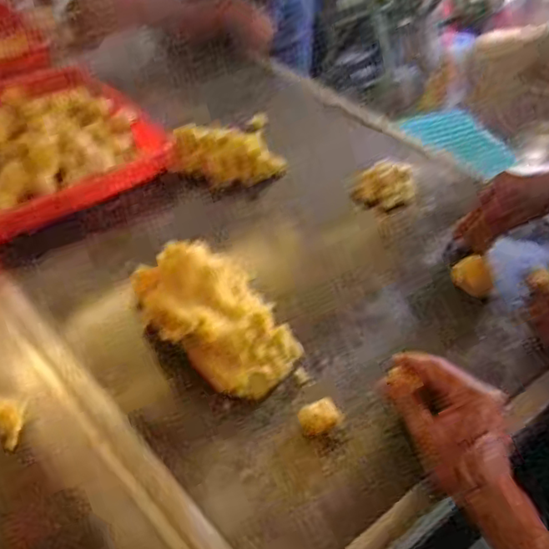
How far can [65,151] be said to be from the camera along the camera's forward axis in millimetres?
747

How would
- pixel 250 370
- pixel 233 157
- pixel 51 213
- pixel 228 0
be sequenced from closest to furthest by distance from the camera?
pixel 250 370
pixel 51 213
pixel 233 157
pixel 228 0

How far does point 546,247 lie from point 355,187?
9.81 inches

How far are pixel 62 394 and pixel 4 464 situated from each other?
84mm

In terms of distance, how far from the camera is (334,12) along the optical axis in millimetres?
2316

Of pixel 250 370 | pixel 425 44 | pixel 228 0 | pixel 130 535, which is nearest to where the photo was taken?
pixel 130 535

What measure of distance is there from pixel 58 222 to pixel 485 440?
0.541 meters

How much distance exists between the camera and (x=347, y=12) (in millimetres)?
2214

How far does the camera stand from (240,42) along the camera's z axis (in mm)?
1136

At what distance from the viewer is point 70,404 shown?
1.830ft

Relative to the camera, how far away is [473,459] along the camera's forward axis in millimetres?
474

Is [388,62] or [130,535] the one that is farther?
[388,62]

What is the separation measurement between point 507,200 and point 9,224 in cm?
60.5

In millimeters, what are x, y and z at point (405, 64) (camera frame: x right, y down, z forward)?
(437, -695, 2116)

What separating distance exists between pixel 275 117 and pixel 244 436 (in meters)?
0.766

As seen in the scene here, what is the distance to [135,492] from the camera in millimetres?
491

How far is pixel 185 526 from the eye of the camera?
47.0 centimetres

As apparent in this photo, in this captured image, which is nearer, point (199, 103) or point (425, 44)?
point (199, 103)

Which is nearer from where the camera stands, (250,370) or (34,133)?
(250,370)

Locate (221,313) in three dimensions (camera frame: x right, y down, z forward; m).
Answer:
(-0.051, 0.039, 0.563)

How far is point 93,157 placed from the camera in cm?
74.7

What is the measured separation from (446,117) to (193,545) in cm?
127.3

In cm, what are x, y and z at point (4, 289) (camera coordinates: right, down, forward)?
(-29.7, 1.9, 64.5)
